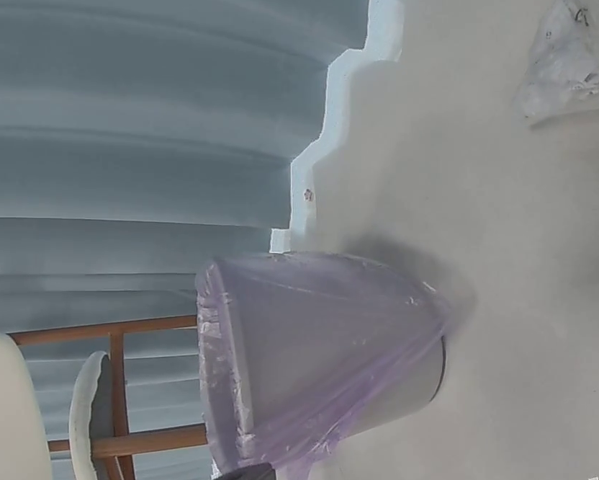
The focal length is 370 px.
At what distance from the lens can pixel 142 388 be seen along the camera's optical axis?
1.289 m

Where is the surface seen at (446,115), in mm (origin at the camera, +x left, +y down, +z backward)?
(-161, -149, -404)

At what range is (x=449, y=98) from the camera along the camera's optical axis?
40.5 centimetres

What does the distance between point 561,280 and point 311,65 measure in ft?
1.959

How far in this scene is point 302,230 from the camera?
0.803 meters

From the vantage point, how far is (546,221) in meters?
0.265

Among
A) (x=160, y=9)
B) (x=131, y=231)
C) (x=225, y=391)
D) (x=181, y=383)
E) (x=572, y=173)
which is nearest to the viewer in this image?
(x=572, y=173)

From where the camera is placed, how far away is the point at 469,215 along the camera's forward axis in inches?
14.03

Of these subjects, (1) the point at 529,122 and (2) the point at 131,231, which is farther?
(2) the point at 131,231

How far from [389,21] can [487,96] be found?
1.000ft

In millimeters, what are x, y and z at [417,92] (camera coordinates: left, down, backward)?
(-143, -199, -468)

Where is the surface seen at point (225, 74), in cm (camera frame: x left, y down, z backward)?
(13.5, -27.2, -63.7)

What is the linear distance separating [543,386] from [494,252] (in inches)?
5.36

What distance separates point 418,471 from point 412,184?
0.379 m

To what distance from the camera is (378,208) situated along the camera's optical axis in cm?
52.8

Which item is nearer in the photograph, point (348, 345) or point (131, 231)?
point (348, 345)

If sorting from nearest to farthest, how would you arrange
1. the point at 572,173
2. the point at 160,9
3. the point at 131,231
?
the point at 572,173
the point at 160,9
the point at 131,231

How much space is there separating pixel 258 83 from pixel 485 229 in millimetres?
486

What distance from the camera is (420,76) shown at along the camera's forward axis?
46.6 centimetres

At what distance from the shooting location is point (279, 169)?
827 mm

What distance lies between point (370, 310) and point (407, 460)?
0.268 m

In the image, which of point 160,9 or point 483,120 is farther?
point 160,9

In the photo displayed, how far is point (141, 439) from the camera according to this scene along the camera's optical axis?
0.526 metres
